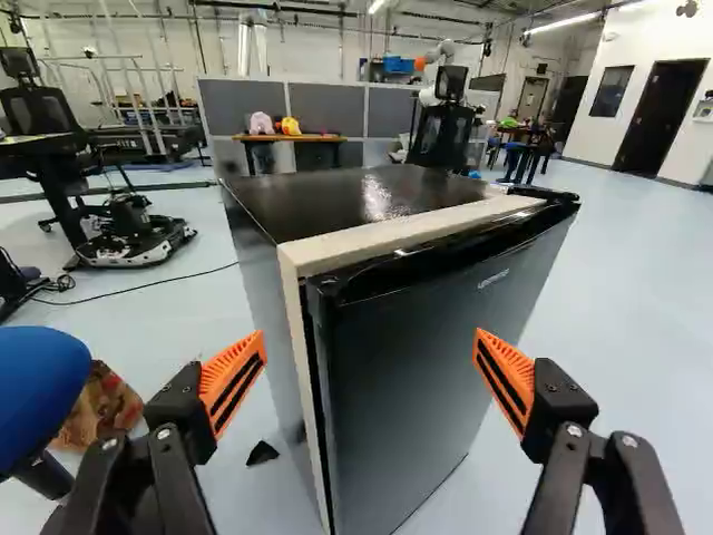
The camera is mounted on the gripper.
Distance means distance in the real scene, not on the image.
Now find how far the spot at pixel (x=192, y=301) is from the spot at pixel (x=224, y=324).

About 0.31 m.

Compute the depth difference, the spot at pixel (x=587, y=158) minus the spot at pixel (x=241, y=216).

About 5.56 m.

Which is at a greater distance from the camera, the spot at pixel (x=224, y=324) or the spot at pixel (x=88, y=120)?

The spot at pixel (x=88, y=120).

How far is the spot at pixel (x=322, y=336) from me, looking through this camera?

About 0.23 m.

how far away is the spot at pixel (x=192, y=301) from the camera in this shot

About 1.41 m.

The spot at pixel (x=502, y=321): less than 0.29 m from camera? Reply YES or NO.

NO.

how far the spot at pixel (x=322, y=336) from the spot at pixel (x=241, y=216)

About 0.25 m.

